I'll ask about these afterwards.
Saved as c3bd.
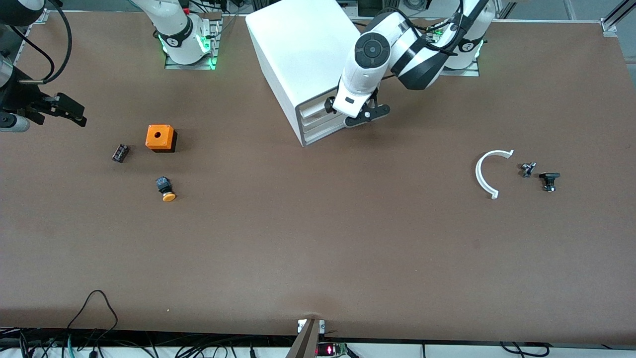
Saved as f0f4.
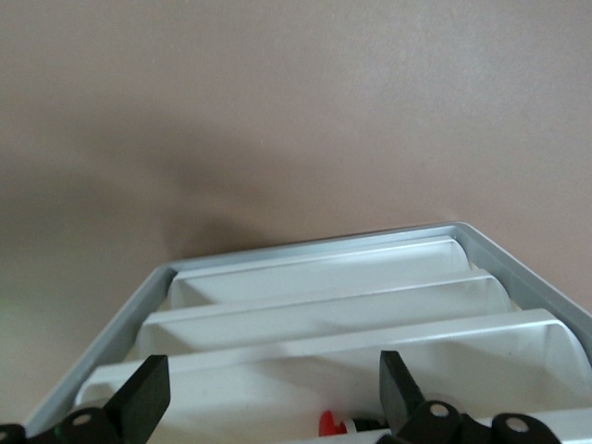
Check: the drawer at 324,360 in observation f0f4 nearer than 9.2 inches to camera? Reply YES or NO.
YES.
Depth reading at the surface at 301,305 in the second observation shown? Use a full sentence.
The camera is separated from the surface at 301,305 in the second observation shown by 10.0 inches.
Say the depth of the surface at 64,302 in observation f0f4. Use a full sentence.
The surface at 64,302 in observation f0f4 is at a depth of 14.4 inches.
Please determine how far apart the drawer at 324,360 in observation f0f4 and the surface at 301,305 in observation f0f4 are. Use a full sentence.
The distance from the drawer at 324,360 in observation f0f4 to the surface at 301,305 in observation f0f4 is 2.8 inches.
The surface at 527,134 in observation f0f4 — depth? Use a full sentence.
The surface at 527,134 in observation f0f4 appears at a camera distance of 11.6 inches.
